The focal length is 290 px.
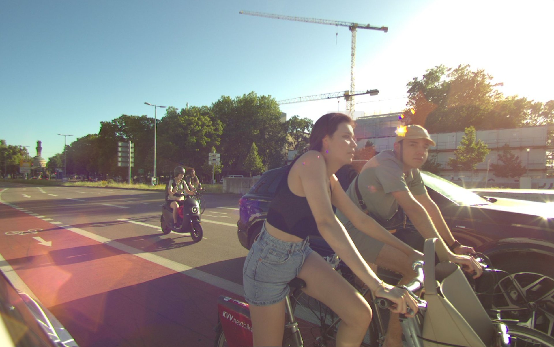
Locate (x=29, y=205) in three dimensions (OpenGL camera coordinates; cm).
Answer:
(-1224, -162, -1447)

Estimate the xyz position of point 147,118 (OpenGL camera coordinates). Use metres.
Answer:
(-34.70, 14.40, -79.93)

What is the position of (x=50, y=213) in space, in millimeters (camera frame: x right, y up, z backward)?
(-8872, -1576, -11501)

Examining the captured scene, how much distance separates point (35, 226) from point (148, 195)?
12617 mm

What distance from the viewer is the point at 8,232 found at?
25.2 ft

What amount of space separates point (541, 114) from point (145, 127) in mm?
85041

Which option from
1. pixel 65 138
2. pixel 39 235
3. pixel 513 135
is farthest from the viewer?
pixel 65 138

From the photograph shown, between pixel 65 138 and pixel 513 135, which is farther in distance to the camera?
pixel 65 138

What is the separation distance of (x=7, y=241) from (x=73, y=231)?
133 centimetres

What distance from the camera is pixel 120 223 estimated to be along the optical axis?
8.94 meters

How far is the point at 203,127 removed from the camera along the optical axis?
65.7 m

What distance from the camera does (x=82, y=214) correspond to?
1101 centimetres

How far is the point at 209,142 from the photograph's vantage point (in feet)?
210

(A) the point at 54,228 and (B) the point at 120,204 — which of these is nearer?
(A) the point at 54,228

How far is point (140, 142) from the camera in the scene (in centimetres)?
7986

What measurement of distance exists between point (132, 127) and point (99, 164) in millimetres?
14171

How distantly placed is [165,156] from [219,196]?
47756 millimetres

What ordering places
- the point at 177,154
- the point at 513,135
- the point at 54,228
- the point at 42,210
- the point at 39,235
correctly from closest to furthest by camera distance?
the point at 39,235, the point at 54,228, the point at 42,210, the point at 513,135, the point at 177,154

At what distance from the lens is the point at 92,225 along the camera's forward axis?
8.58m

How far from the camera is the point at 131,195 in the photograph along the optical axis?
21.6 metres

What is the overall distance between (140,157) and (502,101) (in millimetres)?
77266

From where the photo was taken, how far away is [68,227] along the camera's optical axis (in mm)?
8212

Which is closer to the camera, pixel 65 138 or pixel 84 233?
pixel 84 233
